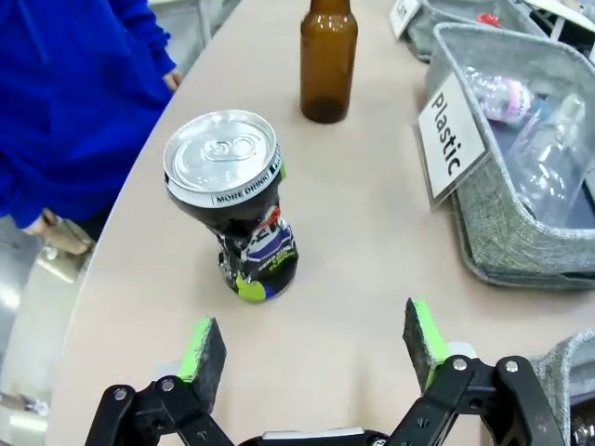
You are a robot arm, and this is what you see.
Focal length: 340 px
**Question:** how far is the Pepsi can near (237, 199) from pixel (36, 399) in real life
1. 28.2 inches
2. 56.4 inches
**Answer:** 2. 56.4 inches

**Question:** the Pepsi can near (237, 199) further from lens than pixel (131, 373)
1. No
2. Yes
**Answer:** 1. No

**Question:** quick check: pixel (210, 380) or pixel (36, 399) closer to cam?
1. pixel (36, 399)
2. pixel (210, 380)
**Answer:** 2. pixel (210, 380)

